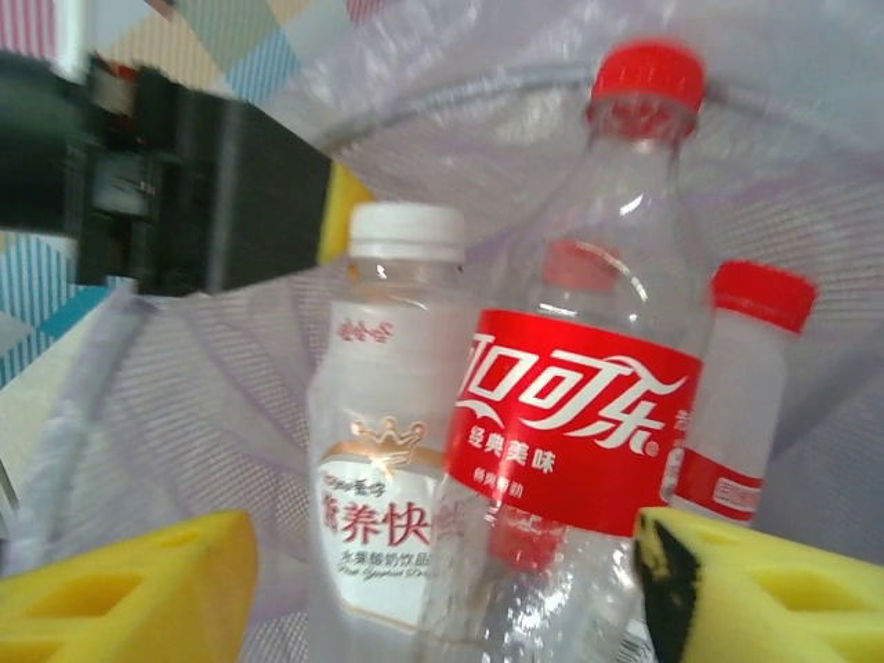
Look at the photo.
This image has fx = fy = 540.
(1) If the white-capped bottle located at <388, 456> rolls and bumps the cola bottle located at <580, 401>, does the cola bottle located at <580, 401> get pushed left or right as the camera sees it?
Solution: right
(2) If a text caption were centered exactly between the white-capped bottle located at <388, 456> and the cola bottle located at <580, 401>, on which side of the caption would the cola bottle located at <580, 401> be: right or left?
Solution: right
